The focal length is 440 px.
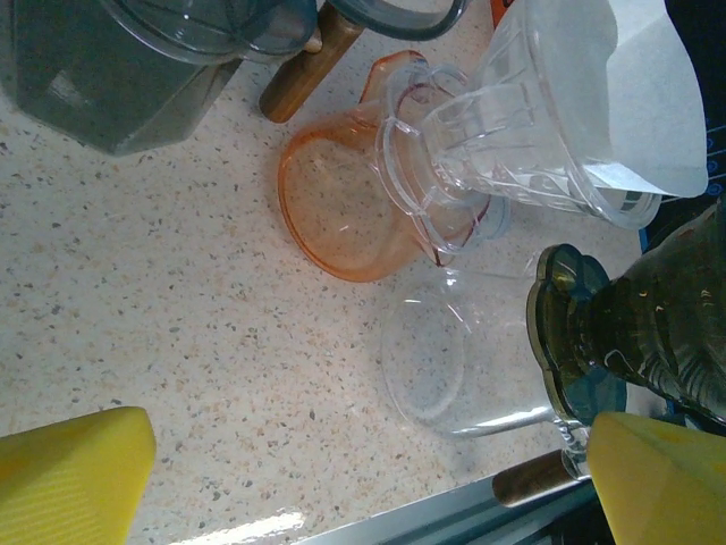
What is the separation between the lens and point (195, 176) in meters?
0.225

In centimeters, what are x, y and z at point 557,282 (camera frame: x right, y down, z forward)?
(9.8, 0.5, 22.2)

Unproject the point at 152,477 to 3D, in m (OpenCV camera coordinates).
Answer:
(-0.091, 0.089, 0.190)

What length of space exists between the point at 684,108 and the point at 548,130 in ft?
0.306

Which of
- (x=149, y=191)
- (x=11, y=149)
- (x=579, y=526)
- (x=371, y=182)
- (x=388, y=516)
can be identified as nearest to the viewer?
(x=11, y=149)

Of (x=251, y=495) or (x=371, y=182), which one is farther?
(x=371, y=182)

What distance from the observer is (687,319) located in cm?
16.6

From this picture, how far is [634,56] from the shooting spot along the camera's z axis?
18.7cm

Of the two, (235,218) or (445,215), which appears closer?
(445,215)

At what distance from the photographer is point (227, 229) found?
0.232 m

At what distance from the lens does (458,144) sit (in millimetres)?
168

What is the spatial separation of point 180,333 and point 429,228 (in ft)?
0.414

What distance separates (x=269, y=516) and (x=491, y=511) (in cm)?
19.7

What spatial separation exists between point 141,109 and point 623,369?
234 millimetres

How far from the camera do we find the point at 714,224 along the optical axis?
0.537ft

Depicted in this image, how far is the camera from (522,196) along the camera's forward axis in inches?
6.76

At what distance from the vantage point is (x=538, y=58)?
0.126 meters
